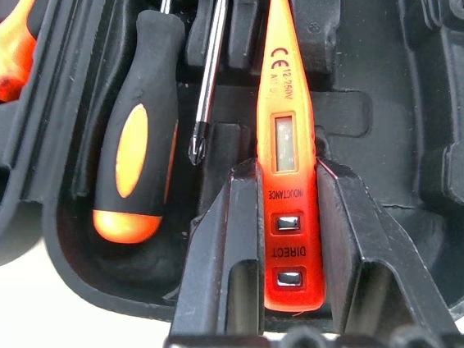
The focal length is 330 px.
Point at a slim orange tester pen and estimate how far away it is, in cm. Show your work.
Position in the image: (283, 152)
Endpoints: (258, 136), (314, 133)
Span in the image = √((314 − 258)² + (136 − 133)²) = 56 px
True span ≈ 1.7 cm
Distance from the camera = focal length × true span ÷ span in the image = 330 × 1.7 ÷ 56 = 10.0 cm
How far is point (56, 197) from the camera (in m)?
0.101
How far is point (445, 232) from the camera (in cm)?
10.8
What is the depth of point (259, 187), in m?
0.078
